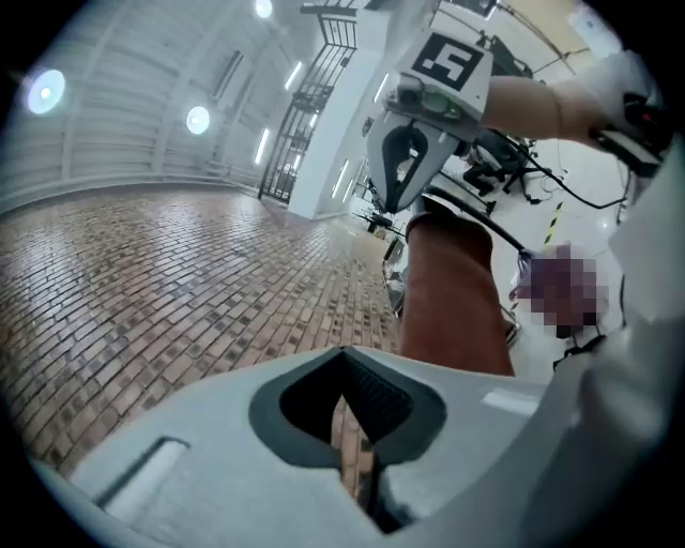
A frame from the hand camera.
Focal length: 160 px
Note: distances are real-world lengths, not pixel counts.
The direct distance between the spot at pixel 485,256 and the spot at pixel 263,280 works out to 1.07 meters.
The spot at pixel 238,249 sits 1.17 meters from the camera.
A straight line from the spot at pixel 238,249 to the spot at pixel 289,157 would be 3.35 meters long.
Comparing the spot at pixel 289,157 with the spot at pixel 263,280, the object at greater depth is the spot at pixel 289,157.
